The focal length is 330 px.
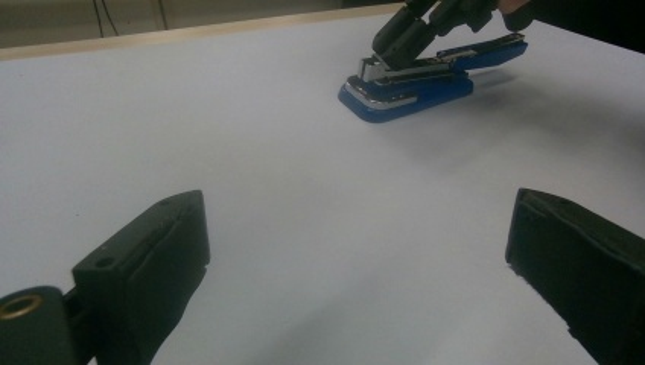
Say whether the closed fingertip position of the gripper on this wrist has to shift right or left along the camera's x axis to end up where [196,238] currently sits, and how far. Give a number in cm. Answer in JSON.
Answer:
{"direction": "left", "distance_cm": 4.2}

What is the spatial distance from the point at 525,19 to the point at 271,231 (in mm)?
269

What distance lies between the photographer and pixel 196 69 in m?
0.316

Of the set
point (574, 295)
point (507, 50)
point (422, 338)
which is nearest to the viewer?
point (574, 295)

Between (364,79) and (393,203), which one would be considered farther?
(364,79)

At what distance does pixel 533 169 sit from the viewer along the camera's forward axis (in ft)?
0.804

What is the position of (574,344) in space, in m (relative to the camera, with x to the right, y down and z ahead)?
(0.116, 0.075, 0.151)

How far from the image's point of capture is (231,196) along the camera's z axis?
200mm

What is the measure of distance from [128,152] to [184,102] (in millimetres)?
70

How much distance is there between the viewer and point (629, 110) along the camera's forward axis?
0.330m

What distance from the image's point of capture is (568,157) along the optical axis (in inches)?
10.27

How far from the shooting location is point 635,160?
0.265 m

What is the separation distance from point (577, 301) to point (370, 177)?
0.525 ft

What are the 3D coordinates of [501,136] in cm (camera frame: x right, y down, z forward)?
(14.9, -3.9, 27.5)

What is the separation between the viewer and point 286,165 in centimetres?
22.6

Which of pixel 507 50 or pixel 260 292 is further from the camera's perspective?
pixel 507 50

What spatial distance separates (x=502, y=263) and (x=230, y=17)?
158.9 cm

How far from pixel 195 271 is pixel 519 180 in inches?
9.09

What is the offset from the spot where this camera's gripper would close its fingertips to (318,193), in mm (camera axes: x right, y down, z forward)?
(-12, 0, 95)

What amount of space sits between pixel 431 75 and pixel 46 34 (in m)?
1.359

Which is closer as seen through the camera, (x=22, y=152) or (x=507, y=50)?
(x=22, y=152)

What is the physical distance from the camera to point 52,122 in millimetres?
238

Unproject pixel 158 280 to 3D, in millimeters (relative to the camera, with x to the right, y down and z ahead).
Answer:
(-35, 21, 70)

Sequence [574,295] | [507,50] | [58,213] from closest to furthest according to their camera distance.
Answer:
[574,295] → [58,213] → [507,50]

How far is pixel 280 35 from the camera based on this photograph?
0.393 metres

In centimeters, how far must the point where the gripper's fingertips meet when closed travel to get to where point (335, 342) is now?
6.9

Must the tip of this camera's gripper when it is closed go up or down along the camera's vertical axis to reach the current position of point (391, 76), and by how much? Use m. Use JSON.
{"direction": "up", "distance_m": 0.097}
